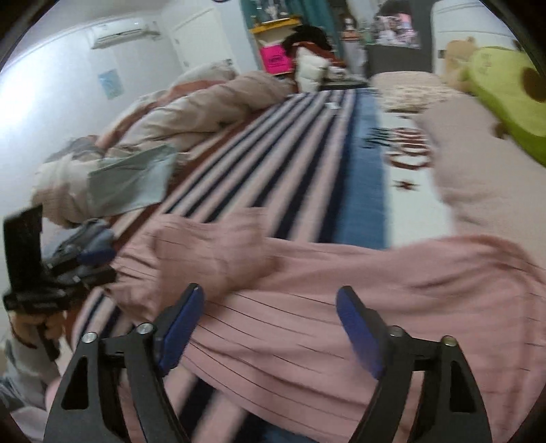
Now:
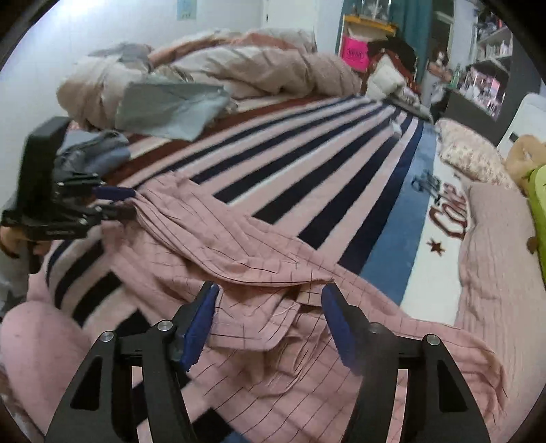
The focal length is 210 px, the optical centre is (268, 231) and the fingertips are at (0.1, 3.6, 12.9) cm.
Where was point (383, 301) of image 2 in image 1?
[367, 254]
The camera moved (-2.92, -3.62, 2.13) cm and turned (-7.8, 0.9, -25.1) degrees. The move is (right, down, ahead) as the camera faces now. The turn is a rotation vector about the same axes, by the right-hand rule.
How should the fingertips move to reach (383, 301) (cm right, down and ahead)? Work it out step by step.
In image 1: (367, 254)
Lens distortion: too large to triangulate
Depth: about 18.9 cm
Right of the camera: about 12.1 cm
Down from the camera: about 7.4 cm
Offset = (right, down, depth) - fingertips = (12.1, 7.4, 18.9) - (0.1, 3.6, 12.9) = (12.0, 3.8, 6.0) cm
Would the fingertips close on that exact spot? no
